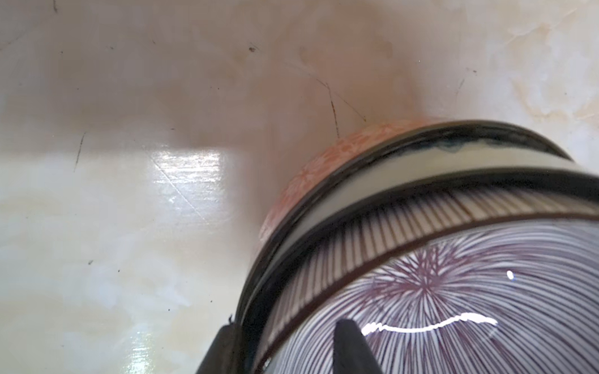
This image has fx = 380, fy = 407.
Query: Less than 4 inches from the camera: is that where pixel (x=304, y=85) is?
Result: no
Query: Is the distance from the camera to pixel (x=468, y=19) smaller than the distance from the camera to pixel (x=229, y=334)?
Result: no
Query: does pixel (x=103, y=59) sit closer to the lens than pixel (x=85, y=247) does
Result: yes
